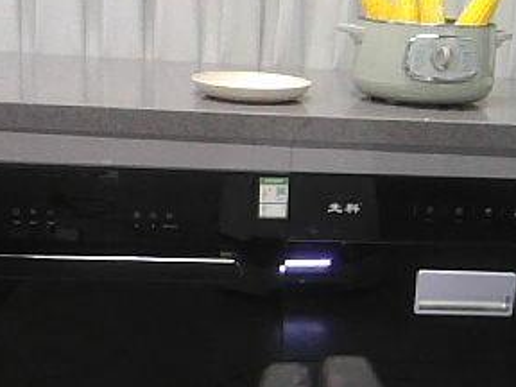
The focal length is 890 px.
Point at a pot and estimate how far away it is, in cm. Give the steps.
Position in the image: (407, 63)
Opposite edges: (353, 59), (493, 66)
Span in pixels = √((493 − 353)² + (66 − 59)²) = 140 px
True span ≈ 22.8 cm
Depth = focal length × true span ÷ span in pixels = 890 × 22.8 ÷ 140 = 144.9 cm
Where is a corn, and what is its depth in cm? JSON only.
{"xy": [479, 11], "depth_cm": 149.6}
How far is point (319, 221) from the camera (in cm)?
136.5
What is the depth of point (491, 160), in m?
1.36
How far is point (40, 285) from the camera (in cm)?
133.8
